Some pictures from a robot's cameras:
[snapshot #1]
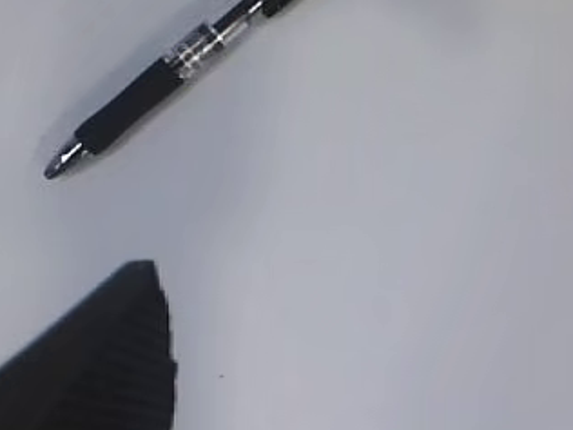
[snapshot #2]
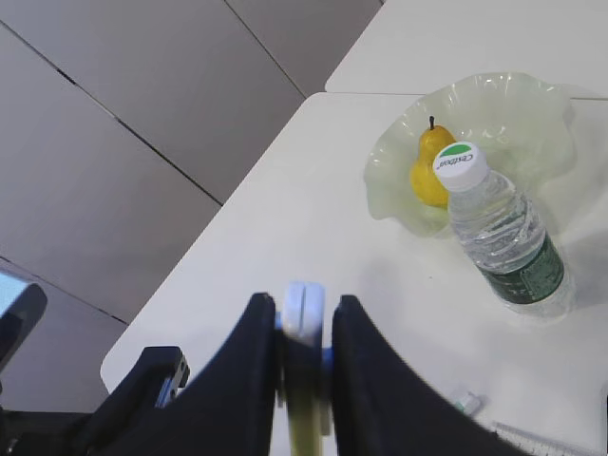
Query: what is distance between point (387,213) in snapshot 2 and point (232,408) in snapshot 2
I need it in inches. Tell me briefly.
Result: Estimated: 17.7in.
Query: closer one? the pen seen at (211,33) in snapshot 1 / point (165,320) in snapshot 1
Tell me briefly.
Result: Point (165,320) in snapshot 1.
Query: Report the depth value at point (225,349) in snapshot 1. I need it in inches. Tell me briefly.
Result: 12.8in.
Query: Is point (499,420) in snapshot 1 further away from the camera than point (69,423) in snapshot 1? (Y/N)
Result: Y
